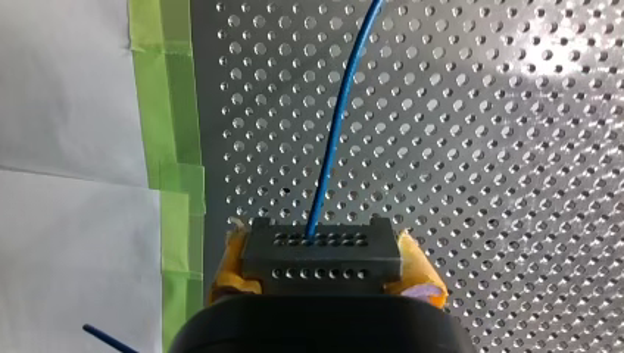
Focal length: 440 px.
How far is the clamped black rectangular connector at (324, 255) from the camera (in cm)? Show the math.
True size: about 4.4 cm
Edges: (242, 255), (399, 255)
Size in pixels = 399 - 242 = 157 px
Depth = focal length * true size / size in pixels = 440 * 4.4 / 157 = 12.3 cm
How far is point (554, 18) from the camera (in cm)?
32.9
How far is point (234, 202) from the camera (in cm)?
39.7
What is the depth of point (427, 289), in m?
0.12
